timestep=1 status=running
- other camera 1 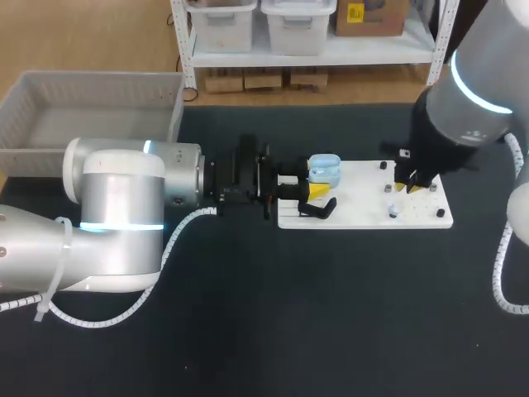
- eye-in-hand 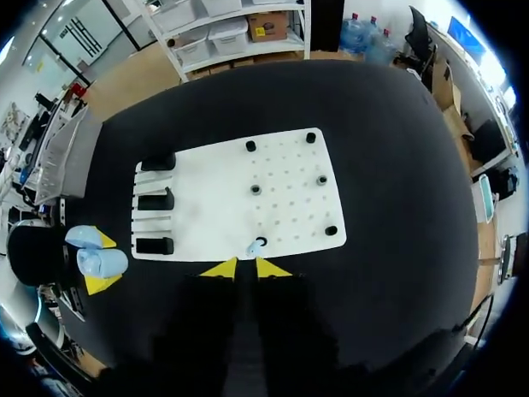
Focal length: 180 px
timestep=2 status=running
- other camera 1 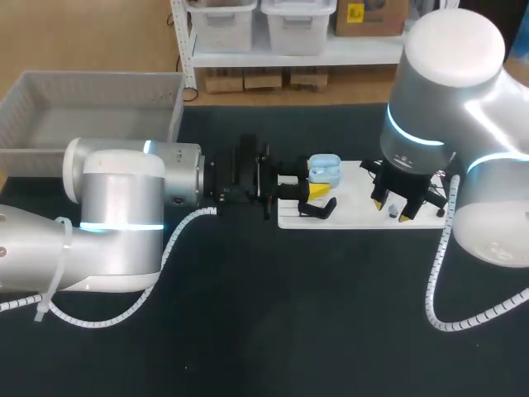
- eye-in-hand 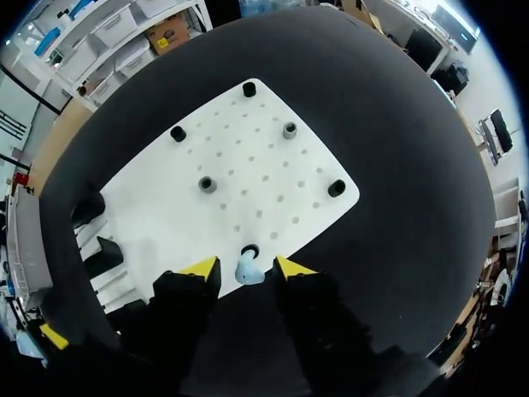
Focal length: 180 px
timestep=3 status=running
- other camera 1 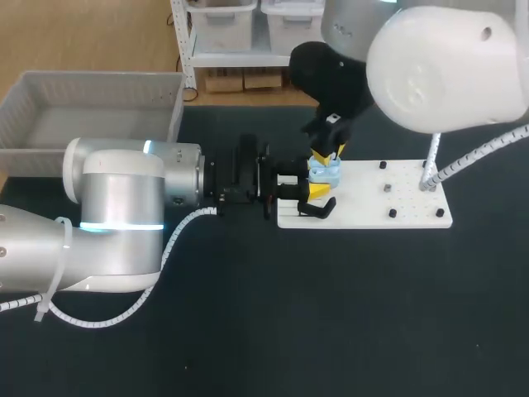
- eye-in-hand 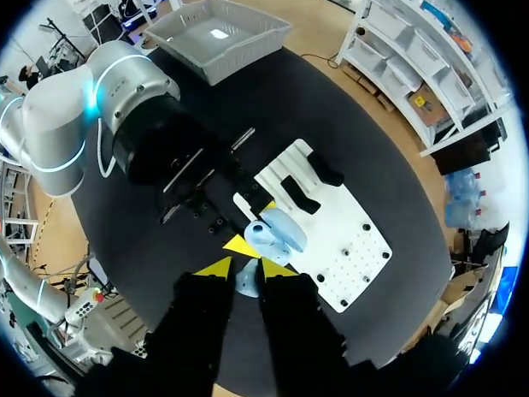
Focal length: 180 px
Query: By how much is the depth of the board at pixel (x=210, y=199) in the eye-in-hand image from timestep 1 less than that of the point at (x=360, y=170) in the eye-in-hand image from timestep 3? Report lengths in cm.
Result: 8.6 centimetres.
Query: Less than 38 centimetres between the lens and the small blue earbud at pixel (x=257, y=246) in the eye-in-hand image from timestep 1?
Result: Yes.
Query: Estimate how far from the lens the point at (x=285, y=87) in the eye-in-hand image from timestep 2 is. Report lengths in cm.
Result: 16.5 centimetres.
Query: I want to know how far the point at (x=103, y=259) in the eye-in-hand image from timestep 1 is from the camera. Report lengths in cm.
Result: 8.6 centimetres.
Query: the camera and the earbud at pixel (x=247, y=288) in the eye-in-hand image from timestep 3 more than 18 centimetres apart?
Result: No.
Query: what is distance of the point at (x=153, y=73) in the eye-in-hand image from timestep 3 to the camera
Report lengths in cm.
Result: 13.1 centimetres.
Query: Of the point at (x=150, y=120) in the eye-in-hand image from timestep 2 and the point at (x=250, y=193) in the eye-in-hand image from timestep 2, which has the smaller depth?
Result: The point at (x=250, y=193) in the eye-in-hand image from timestep 2.
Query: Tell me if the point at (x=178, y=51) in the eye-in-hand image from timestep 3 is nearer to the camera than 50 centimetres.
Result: Yes.
